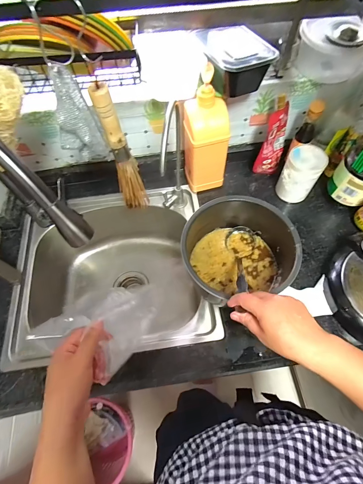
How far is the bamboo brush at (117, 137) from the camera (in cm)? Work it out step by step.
Edges: (97, 81), (138, 207)
Real span across the line of sight ≈ 22.8 cm
Apparent span = √((138 − 97)² + (207 − 81)²) = 133 px
Focal length ≈ 260 px
Depth = focal length × real span / apparent span = 260 × 22.8 / 133 = 44.6 cm
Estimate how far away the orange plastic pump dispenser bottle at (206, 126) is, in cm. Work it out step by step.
Edges: (207, 62), (206, 190)
Real span across the line of sight ≈ 29.1 cm
Apparent span = √((207 − 206)² + (190 − 62)²) = 128 px
Depth = focal length × real span / apparent span = 260 × 29.1 / 128 = 59.1 cm
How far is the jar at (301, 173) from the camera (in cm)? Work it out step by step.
Edges: (316, 145), (282, 200)
Real span across the line of sight ≈ 15.9 cm
Apparent span = √((316 − 282)² + (200 − 145)²) = 65 px
Depth = focal length × real span / apparent span = 260 × 15.9 / 65 = 63.6 cm
